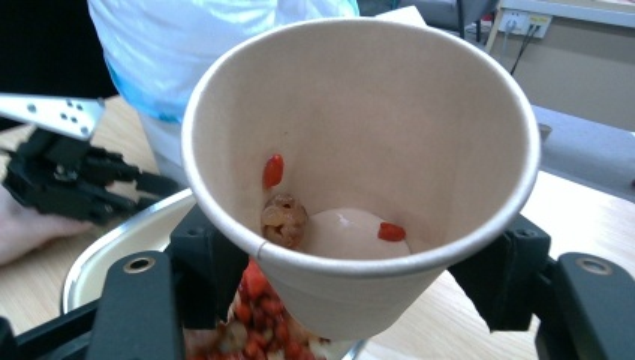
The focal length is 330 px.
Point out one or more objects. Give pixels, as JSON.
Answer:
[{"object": "cup", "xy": [360, 135]}]

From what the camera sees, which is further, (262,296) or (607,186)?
(607,186)

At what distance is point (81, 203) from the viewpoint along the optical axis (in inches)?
10.91

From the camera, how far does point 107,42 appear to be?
255mm

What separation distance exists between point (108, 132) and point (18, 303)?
11.67 inches

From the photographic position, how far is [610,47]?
3.952 ft

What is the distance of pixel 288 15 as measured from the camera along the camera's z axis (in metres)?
0.240

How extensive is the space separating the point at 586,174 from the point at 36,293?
6.793 feet

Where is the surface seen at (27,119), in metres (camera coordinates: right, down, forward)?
(-0.211, -0.044, 0.236)

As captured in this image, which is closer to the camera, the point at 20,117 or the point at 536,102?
the point at 20,117

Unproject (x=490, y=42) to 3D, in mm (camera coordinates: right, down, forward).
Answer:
(764, -602, 1423)

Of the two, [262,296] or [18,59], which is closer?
[262,296]

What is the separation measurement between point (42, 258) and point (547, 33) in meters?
1.676

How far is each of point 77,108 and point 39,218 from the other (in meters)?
0.101

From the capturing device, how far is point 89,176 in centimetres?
31.2

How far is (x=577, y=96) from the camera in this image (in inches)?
52.34

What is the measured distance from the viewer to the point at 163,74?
235 millimetres

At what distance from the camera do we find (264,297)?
15.9 cm
